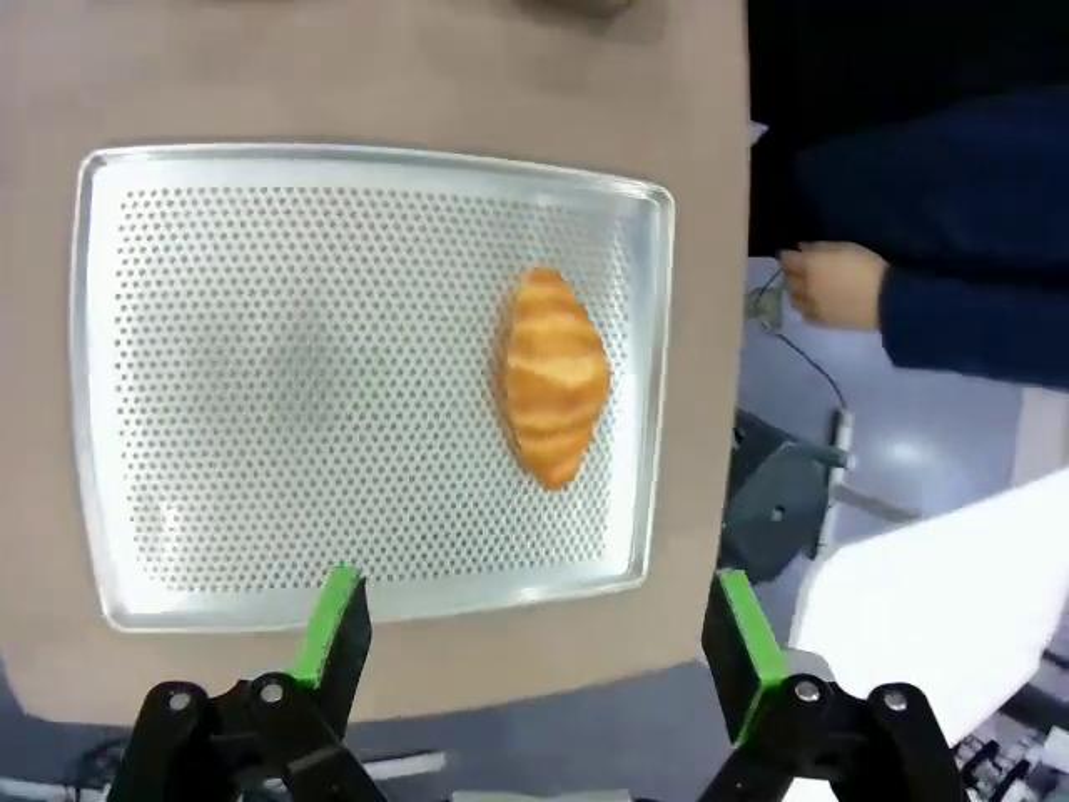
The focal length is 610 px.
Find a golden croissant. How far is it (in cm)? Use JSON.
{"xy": [555, 351], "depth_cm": 36.9}
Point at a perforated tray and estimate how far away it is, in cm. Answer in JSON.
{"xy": [288, 308], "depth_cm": 34.6}
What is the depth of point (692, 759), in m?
1.882
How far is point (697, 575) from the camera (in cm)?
50.5
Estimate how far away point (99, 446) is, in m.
0.311
